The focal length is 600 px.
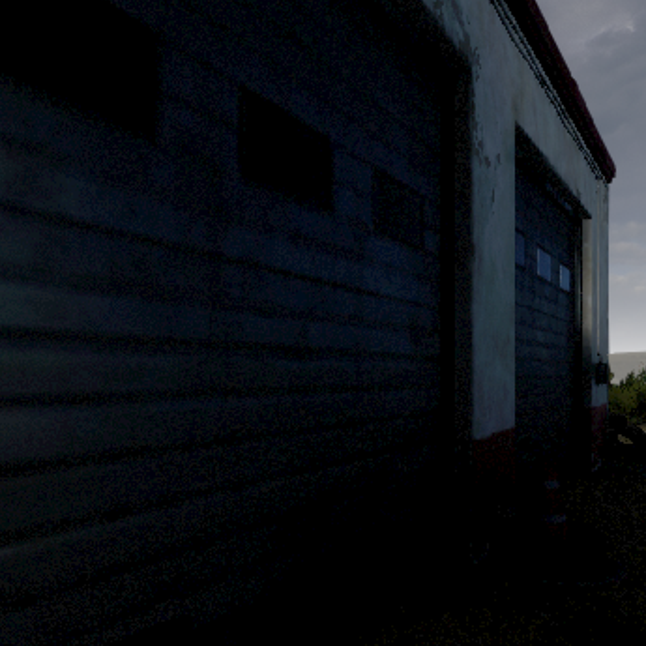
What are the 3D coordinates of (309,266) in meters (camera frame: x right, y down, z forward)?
(-0.07, -0.24, 2.64)

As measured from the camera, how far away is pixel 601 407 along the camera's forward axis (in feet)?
28.0

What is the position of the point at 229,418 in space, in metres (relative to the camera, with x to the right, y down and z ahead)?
(-0.35, 0.35, 2.13)

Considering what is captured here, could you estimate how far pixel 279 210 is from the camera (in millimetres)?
2472

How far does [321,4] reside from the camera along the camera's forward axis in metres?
2.83

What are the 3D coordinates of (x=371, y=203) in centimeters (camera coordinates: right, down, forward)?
(23, -60, 318)

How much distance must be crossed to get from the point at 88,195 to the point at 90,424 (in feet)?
2.11

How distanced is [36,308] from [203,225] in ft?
2.35

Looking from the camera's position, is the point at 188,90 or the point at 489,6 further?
the point at 489,6

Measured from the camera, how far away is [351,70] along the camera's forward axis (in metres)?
3.05

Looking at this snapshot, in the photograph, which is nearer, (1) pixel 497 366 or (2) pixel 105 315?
(2) pixel 105 315

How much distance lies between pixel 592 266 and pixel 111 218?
746cm

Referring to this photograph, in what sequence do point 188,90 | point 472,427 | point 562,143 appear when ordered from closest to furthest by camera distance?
1. point 188,90
2. point 472,427
3. point 562,143

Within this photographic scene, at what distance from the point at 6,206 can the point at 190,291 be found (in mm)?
664

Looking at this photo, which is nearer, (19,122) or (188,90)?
(19,122)

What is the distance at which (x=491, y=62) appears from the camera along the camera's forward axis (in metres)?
4.46

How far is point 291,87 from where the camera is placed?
259cm

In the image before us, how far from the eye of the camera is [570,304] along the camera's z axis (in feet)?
25.0

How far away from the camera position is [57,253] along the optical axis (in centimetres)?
157

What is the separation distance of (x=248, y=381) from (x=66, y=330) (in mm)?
803

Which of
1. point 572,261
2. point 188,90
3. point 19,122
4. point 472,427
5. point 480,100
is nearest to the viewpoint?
point 19,122

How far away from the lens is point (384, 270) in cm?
328

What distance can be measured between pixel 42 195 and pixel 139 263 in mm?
355
